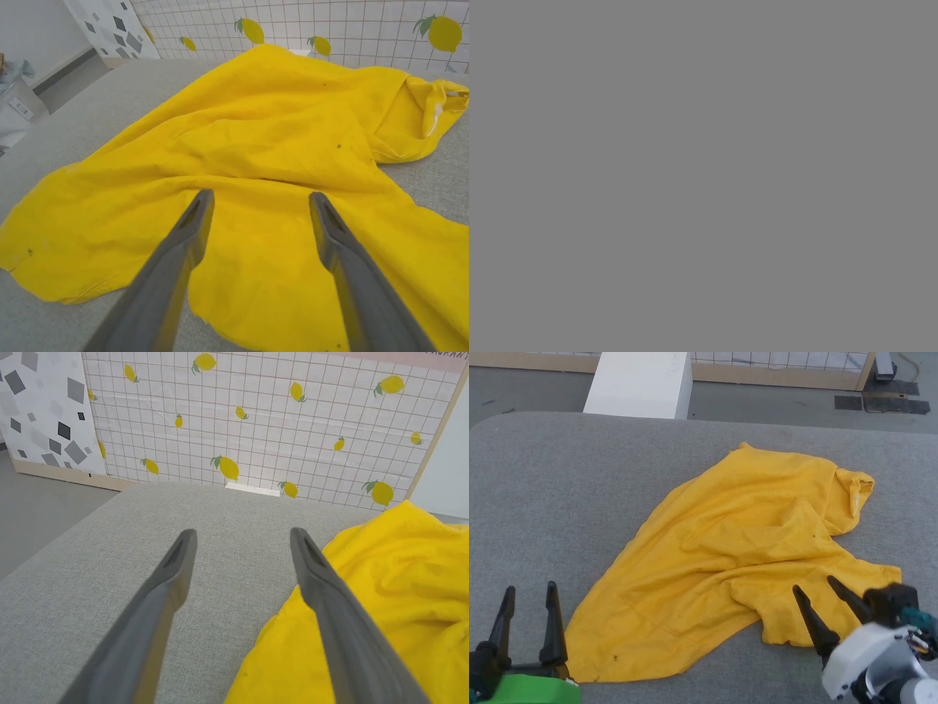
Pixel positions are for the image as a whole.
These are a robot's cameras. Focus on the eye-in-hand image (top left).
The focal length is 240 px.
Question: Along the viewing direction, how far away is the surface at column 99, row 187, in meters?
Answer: 0.253 meters.

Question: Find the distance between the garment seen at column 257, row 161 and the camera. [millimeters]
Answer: 189 millimeters.

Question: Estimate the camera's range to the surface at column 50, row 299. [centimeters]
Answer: 20.6 centimeters.

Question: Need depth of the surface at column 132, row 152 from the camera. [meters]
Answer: 0.257 meters.

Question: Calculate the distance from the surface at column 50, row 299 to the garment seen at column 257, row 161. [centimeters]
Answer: 20.6 centimeters.

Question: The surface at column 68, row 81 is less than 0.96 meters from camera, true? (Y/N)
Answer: N.

